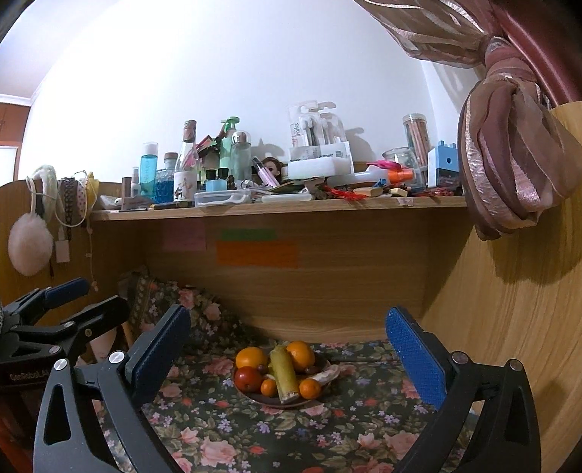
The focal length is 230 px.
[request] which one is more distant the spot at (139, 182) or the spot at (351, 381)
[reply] The spot at (139, 182)
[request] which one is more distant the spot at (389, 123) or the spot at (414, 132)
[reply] The spot at (389, 123)
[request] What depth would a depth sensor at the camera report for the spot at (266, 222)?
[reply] Approximately 54.5cm
